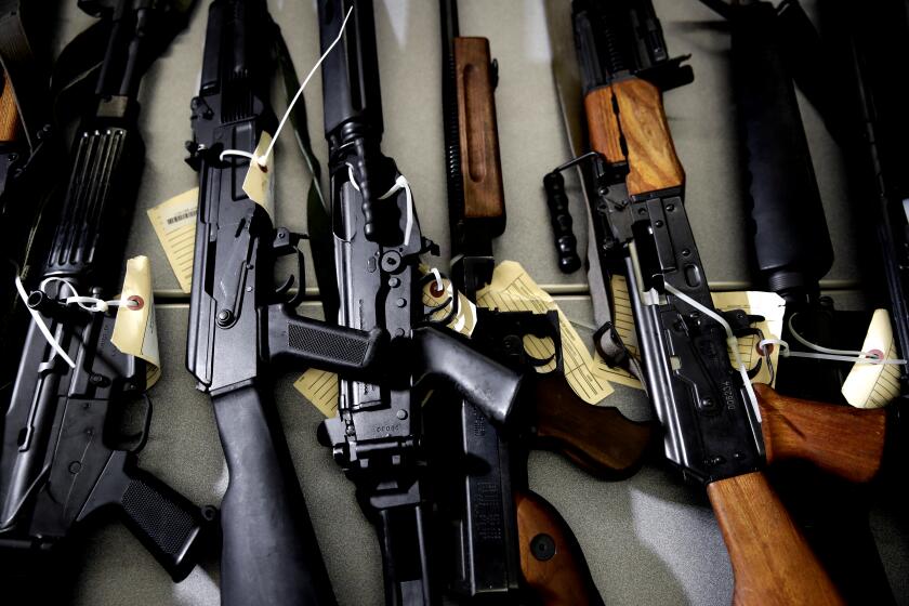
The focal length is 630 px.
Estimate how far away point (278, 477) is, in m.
0.482
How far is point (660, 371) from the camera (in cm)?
56.5
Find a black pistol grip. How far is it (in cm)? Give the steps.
Position in the image: (152, 513)
Edges: (104, 469), (197, 556)
Size in the image = √((197 - 104)² + (556 - 469)²) = 127 px
Actual size ≈ 9.9 cm
Depth = focal length × actual size / size in the image = 630 × 9.9 / 127 = 49.1 cm
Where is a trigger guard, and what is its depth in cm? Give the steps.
Position in the image: (144, 426)
Edges: (136, 453), (147, 394)
Size in the image = √((147 - 136)² + (453 - 394)²) = 60 px
Actual size ≈ 5.1 cm
Depth = focal length × actual size / size in the image = 630 × 5.1 / 60 = 53.5 cm
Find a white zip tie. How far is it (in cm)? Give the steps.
Position in the image: (728, 342)
Edges: (666, 281), (760, 421)
Size in the image = √((760 - 666)² + (421 - 281)²) = 169 px
Actual size ≈ 15.4 cm
Depth = focal length × actual size / size in the image = 630 × 15.4 / 169 = 57.4 cm
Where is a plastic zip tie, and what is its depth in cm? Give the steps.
Position in the image: (290, 105)
Edges: (249, 159), (353, 8)
Size in the image = √((353 - 249)² + (159 - 8)²) = 183 px
Actual size ≈ 17.3 cm
Depth = focal length × actual size / size in the image = 630 × 17.3 / 183 = 59.6 cm
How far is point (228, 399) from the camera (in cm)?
51.4
